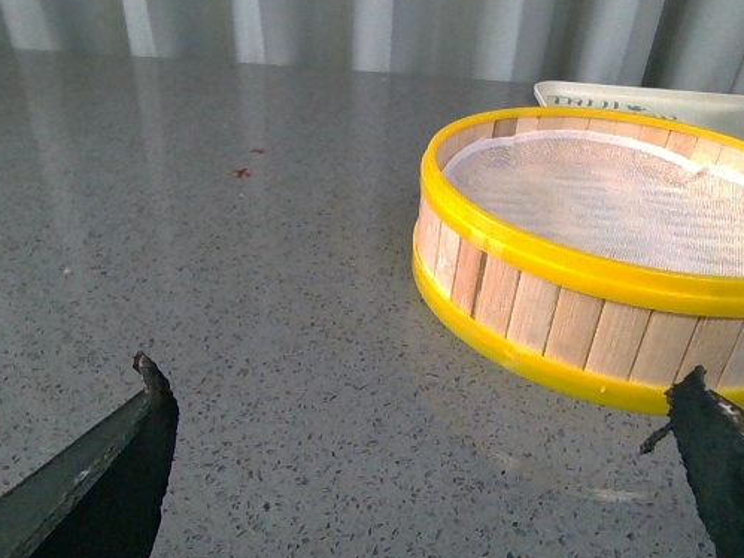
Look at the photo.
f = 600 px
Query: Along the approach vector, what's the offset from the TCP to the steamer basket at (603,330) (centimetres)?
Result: 11.8 centimetres
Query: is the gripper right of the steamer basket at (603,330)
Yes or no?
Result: no
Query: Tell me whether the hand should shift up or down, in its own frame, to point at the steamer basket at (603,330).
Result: down
